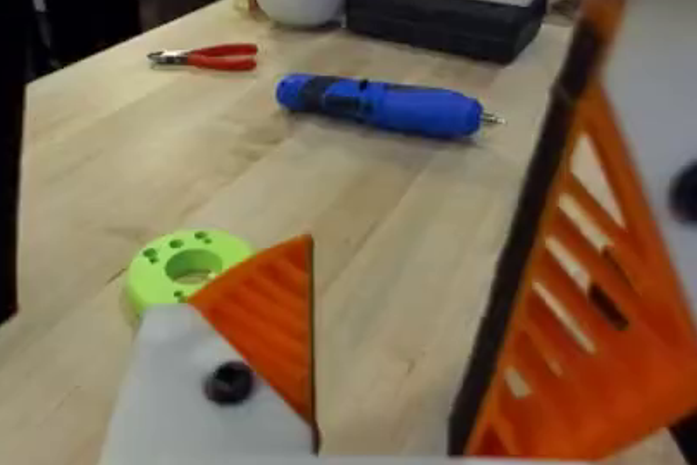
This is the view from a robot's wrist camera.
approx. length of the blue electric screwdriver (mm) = 211
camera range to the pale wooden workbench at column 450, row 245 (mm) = 477
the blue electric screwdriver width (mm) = 46
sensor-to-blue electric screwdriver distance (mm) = 605
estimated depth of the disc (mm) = 436
